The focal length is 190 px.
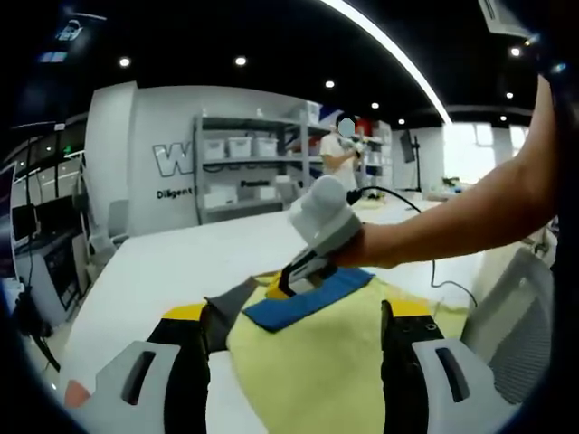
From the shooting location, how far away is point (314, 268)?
223 mm

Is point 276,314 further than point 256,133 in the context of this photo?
No

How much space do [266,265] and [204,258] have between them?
8.70 inches

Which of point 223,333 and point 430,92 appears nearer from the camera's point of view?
point 223,333

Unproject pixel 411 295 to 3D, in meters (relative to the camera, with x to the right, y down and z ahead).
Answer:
(0.245, 0.164, 0.322)

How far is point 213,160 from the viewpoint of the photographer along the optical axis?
1.951 meters

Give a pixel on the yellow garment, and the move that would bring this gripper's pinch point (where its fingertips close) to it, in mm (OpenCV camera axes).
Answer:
[308,371], offset (22, 152, 67)

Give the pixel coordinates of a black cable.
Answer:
(448, 282)

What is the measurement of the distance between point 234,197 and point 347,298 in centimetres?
231.6

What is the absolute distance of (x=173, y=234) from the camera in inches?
33.45

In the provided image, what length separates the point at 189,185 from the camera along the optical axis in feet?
7.818

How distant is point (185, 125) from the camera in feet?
7.167

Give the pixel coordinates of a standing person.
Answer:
[339, 158]

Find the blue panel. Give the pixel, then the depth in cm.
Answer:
(312,298), 35.5 cm

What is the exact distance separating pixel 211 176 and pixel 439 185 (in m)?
4.076

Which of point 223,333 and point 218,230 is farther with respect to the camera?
point 218,230

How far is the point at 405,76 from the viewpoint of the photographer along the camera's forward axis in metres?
2.516

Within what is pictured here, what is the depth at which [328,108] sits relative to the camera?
3.790m

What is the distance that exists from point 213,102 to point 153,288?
289.3 centimetres

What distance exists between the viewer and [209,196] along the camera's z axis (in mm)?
2048

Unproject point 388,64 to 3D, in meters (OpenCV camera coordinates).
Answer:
(1.675, -2.675, 2.278)
